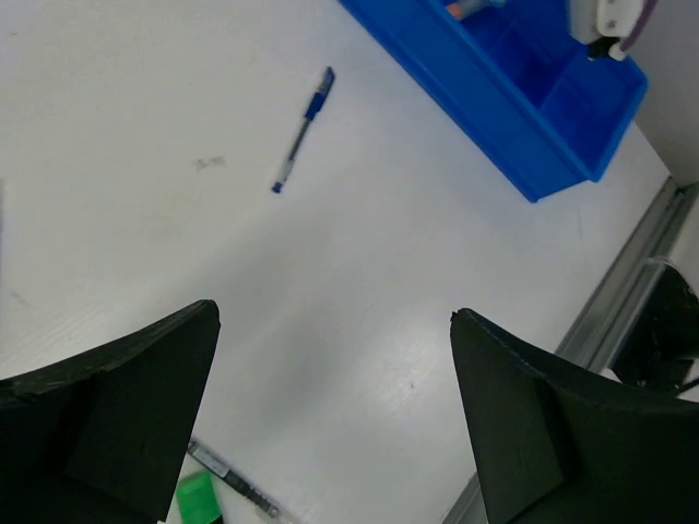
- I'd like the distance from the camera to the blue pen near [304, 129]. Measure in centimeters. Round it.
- 41 centimeters, roughly.
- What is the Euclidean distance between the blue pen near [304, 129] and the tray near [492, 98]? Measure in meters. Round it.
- It comes to 0.20 meters.
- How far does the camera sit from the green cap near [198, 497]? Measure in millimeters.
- Looks like 308 millimeters.
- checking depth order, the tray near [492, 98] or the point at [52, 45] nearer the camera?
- The closer one is the point at [52, 45].
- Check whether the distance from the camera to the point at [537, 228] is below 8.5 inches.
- no
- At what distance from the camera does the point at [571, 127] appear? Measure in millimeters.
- About 561 millimeters.
